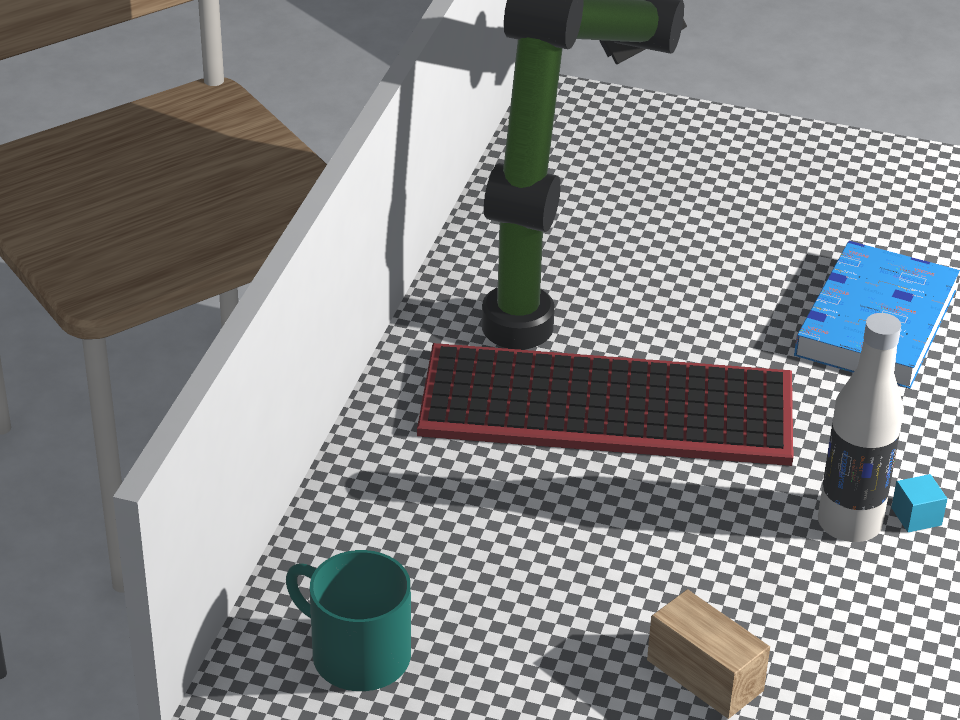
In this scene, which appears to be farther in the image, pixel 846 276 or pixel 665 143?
pixel 665 143

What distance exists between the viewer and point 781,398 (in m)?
2.155

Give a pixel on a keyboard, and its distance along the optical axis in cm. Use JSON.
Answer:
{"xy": [608, 404], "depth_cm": 214.8}

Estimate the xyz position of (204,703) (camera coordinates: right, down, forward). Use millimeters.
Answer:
(-231, 288, 1862)

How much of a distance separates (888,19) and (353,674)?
2600mm

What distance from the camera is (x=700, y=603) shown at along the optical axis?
188.4 cm

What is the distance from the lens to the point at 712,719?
73.17 inches

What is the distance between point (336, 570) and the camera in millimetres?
1889

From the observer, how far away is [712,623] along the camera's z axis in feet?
6.124

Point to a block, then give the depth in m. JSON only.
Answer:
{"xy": [708, 653], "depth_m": 1.840}

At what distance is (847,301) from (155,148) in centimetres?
108.7

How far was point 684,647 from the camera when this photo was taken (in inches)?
73.16

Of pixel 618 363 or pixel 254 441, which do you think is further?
pixel 618 363

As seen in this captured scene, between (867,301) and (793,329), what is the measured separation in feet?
0.262

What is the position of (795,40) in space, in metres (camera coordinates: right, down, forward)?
(0.580, -0.587, 4.078)

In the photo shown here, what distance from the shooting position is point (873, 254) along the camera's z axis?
232.2cm

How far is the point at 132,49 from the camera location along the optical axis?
401.3 centimetres

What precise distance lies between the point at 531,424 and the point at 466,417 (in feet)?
0.208

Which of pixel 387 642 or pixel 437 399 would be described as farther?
pixel 437 399
